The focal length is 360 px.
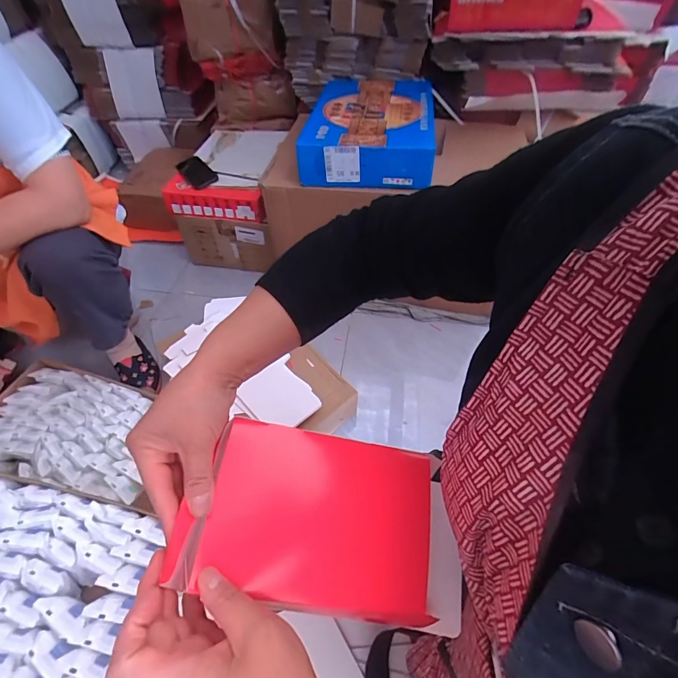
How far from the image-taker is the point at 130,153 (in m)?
1.61

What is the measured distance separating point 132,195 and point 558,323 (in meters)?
1.47

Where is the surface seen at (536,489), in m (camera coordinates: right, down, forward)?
(0.103, 0.079, 0.187)

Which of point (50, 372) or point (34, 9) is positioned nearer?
point (50, 372)

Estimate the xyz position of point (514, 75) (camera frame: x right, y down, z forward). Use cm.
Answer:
(49.6, -74.3, 101.1)

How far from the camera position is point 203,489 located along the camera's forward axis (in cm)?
26.9

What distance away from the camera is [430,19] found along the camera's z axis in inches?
40.43

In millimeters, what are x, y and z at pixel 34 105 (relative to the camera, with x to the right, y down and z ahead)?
(-504, -385, 592)

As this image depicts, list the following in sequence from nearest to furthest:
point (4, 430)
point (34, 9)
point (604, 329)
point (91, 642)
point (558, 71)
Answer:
point (604, 329), point (91, 642), point (4, 430), point (558, 71), point (34, 9)

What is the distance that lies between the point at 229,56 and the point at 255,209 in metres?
0.54

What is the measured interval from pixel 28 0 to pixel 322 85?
1.16 m

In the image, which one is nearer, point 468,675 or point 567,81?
point 468,675

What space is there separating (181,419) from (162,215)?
1301 millimetres

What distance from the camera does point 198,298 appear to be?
117.1 cm

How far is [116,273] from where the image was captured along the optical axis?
2.290 feet

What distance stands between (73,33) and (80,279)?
1351 millimetres

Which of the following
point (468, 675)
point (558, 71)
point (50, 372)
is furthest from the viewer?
point (558, 71)

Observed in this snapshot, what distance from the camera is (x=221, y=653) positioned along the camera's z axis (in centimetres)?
20.7

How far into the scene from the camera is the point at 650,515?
0.14 meters

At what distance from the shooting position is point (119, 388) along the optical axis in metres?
0.86

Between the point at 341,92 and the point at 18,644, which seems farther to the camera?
the point at 341,92

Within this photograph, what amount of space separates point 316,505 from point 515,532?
0.28 m

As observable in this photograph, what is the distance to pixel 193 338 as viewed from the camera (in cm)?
90.6
